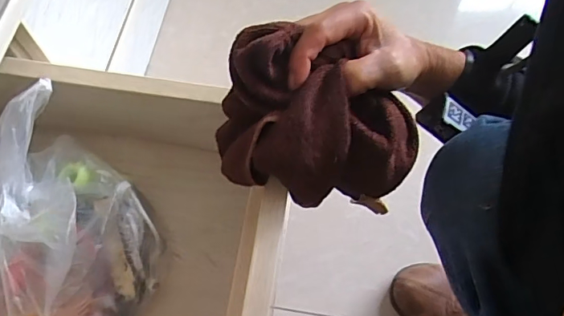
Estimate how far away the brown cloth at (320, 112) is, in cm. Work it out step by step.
Opposite edges: (216, 132), (417, 132)
True size ≈ 14.8 cm
Size in pixels = 417 - 216 = 201 px
Focal length ≈ 460 px
Depth = focal length · true size / size in pixels = 460 · 14.8 / 201 = 33.9 cm
